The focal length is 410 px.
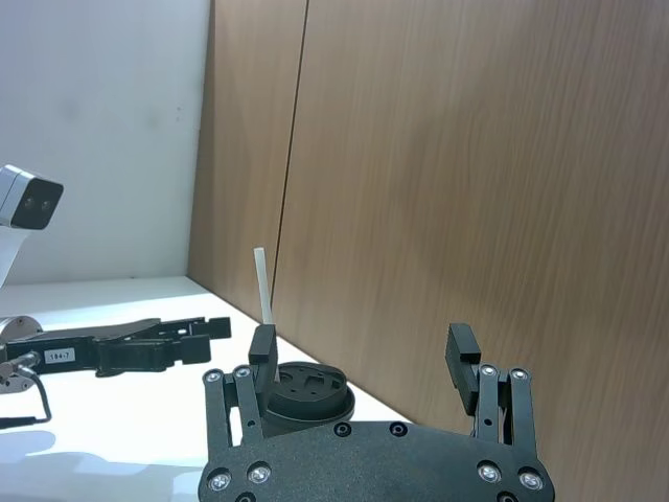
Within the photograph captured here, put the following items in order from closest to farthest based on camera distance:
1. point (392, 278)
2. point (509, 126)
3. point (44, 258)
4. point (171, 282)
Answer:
point (509, 126) < point (392, 278) < point (44, 258) < point (171, 282)

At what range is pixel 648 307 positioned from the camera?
0.329 m

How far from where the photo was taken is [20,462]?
363mm

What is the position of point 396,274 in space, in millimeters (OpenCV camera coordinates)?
(76, 30, 523)

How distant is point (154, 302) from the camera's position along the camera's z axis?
760 millimetres

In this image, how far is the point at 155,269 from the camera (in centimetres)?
91.0

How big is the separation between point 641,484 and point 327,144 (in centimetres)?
51.9

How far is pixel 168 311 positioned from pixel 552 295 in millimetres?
618

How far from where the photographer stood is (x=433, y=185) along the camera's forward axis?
479 millimetres

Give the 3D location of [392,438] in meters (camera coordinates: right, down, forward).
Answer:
(0.016, 0.054, 0.118)

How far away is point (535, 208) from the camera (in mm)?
393

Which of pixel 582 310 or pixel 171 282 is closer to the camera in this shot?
pixel 582 310

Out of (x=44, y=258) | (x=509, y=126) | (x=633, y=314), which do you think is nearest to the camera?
(x=633, y=314)

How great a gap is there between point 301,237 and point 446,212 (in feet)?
0.887

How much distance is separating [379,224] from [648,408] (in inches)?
13.06

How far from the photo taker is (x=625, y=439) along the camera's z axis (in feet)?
1.126

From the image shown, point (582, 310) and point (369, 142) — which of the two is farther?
point (369, 142)

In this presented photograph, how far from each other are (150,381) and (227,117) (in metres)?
0.531

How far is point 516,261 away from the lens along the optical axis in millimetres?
408

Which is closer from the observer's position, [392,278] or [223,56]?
[392,278]

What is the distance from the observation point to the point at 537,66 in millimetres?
388

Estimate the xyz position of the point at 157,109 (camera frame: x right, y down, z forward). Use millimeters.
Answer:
(-363, -287, 826)

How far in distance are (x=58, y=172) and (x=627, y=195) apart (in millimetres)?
856
